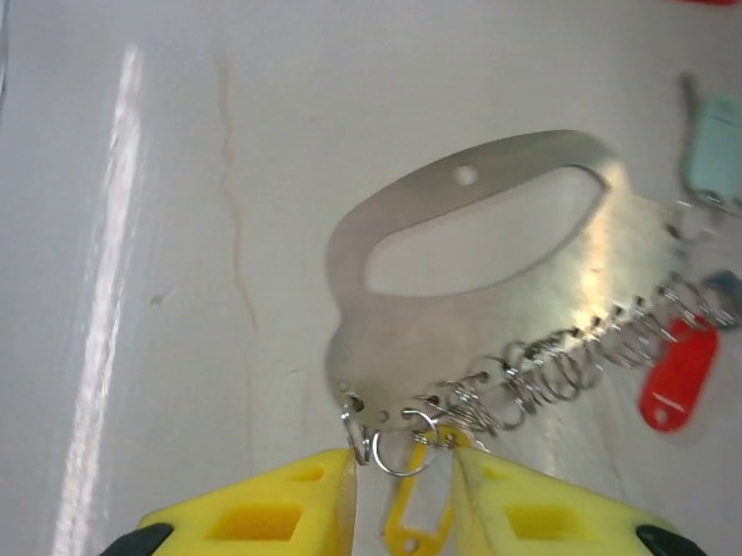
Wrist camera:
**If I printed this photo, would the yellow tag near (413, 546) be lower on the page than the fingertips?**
Yes

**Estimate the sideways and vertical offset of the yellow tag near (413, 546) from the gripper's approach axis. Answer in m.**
Right by 0.004 meters and down by 0.082 meters

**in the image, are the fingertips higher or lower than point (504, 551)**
Higher

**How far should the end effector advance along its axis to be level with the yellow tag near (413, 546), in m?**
0.044 meters

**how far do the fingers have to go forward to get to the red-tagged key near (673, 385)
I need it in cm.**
8.8 centimeters

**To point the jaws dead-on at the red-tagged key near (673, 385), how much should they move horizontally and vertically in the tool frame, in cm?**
Right by 10.6 centimeters and down by 4.5 centimeters

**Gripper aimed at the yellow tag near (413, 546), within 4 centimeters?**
No

